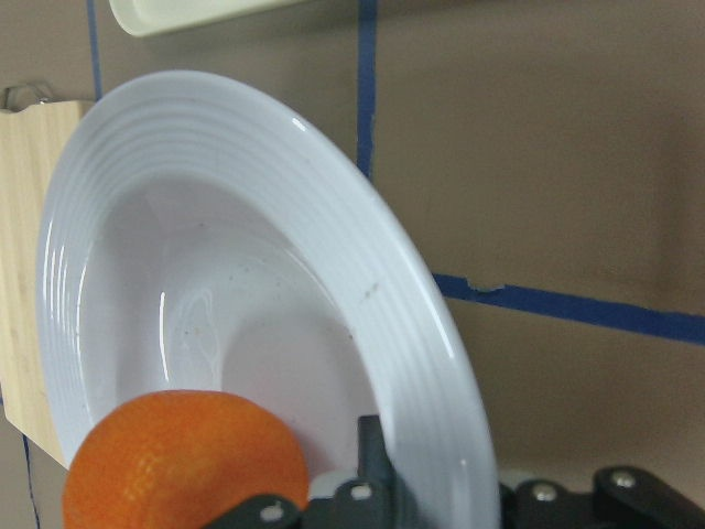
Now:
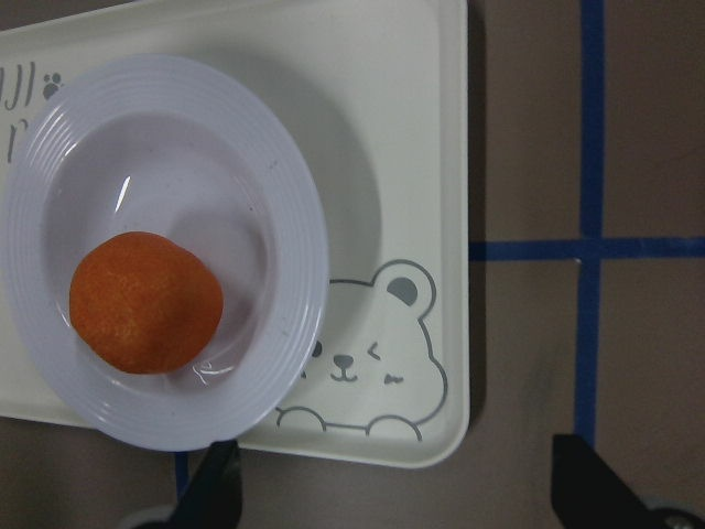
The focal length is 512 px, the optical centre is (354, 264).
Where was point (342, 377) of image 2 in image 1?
out of view
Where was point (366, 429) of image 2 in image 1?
out of view
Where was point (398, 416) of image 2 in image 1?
out of view
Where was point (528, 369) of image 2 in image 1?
out of view
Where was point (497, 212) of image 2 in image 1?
out of view
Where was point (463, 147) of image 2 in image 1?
out of view
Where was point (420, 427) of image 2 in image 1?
out of view
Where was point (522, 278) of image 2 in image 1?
out of view
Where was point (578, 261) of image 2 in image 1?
out of view
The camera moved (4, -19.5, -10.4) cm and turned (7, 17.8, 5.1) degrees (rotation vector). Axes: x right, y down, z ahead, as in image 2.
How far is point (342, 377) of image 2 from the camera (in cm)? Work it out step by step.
Same point in image 1: out of view, so can't triangulate
Depth ≈ 29.1 cm
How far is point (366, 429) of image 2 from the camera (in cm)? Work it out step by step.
Same point in image 1: out of view, so can't triangulate
Depth ≈ 28.9 cm
